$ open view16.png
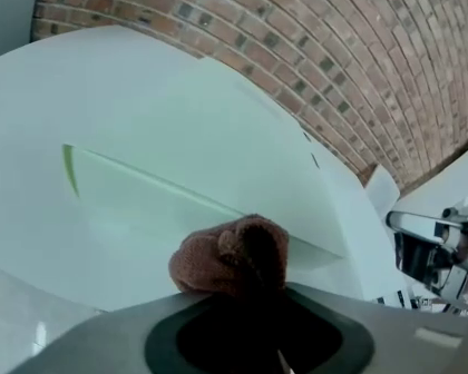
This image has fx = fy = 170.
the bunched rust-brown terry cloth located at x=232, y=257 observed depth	82 millimeters.
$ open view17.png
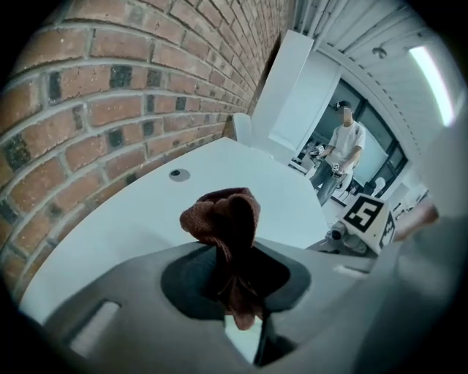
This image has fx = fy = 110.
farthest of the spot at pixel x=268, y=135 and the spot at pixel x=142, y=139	The spot at pixel x=268, y=135.
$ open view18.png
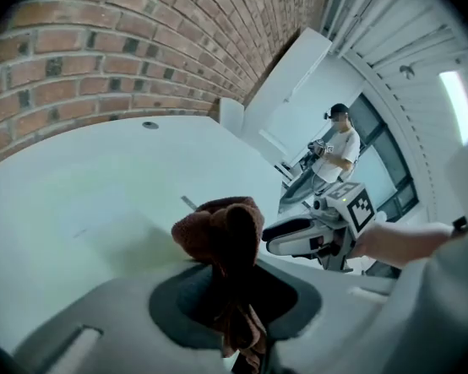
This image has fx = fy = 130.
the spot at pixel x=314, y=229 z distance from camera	172 millimeters.
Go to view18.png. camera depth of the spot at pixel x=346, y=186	185 millimeters.
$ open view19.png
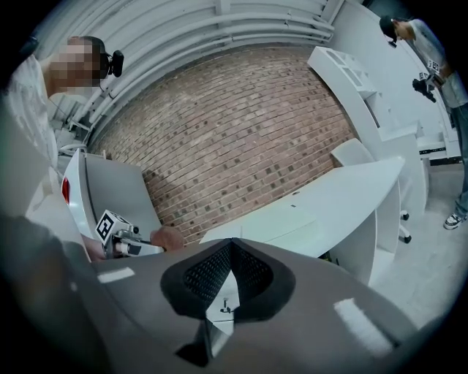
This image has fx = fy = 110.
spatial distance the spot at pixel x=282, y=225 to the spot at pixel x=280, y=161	626 millimeters.
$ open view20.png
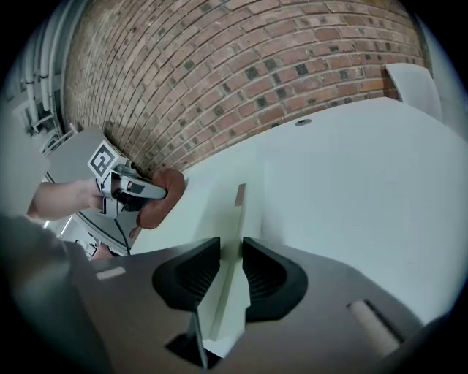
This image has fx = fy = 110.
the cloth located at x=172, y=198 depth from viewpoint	240 millimeters.
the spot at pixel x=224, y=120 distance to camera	452 millimeters.
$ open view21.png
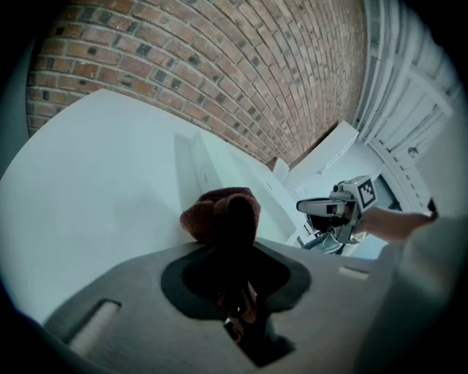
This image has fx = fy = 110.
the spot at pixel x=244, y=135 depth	675 millimeters.
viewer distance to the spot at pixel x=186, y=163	247 millimeters.
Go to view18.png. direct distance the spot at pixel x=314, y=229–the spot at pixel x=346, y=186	103 millimeters.
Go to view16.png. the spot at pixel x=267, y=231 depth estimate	80 millimeters.
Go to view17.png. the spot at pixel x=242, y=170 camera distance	427 millimeters.
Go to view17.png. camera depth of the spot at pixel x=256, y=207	93 millimeters.
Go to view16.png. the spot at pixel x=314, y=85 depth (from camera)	511 millimeters.
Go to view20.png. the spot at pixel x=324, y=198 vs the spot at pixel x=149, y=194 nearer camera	The spot at pixel x=324, y=198.
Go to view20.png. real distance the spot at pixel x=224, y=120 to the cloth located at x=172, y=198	396 millimeters.
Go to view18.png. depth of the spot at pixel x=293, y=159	2407 millimeters.
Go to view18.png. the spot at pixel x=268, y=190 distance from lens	513 millimeters.
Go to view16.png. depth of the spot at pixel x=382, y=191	797 millimeters.
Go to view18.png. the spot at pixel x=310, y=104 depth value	1818 millimeters.
